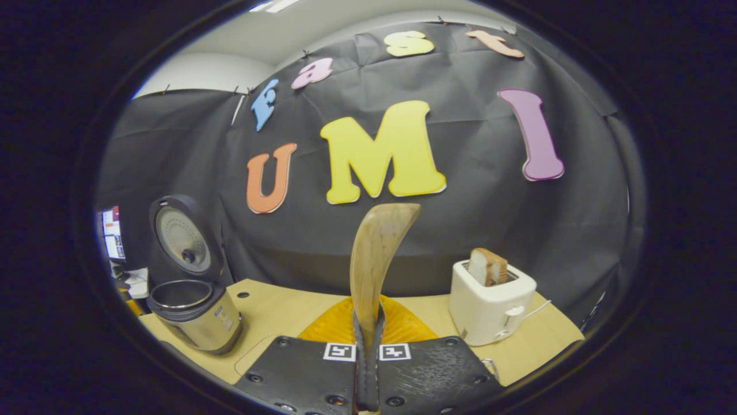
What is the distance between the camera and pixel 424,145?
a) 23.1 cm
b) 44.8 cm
b)

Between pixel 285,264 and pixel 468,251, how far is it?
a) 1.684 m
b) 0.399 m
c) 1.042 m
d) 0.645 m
d)

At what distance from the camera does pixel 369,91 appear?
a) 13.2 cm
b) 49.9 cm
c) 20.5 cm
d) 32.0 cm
b)

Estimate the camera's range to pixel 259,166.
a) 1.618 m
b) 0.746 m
b)

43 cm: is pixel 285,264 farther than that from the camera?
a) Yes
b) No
a)

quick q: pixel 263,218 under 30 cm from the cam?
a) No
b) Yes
a)

